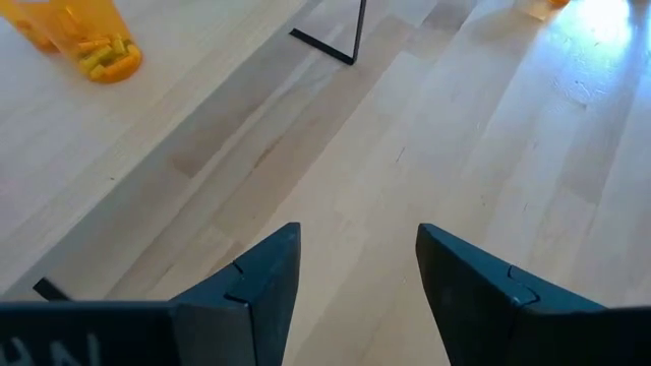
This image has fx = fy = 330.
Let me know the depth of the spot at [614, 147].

0.387 metres.

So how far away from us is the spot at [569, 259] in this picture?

0.330 metres.

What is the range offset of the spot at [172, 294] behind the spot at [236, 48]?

0.072 metres.

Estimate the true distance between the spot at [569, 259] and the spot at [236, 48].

0.367 metres.

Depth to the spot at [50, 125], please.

0.198 metres.

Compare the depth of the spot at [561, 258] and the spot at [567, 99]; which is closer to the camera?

The spot at [561, 258].

